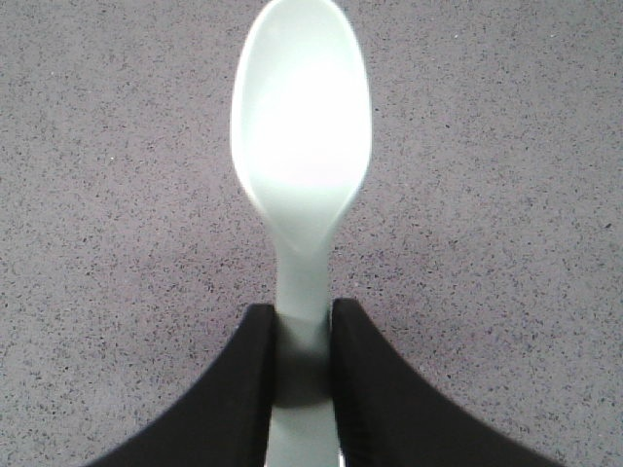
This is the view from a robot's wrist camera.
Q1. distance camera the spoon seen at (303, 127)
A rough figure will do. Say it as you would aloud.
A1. One hundred ten millimetres

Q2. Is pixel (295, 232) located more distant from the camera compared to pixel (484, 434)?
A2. Yes

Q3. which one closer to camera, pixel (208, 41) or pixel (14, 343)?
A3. Pixel (14, 343)

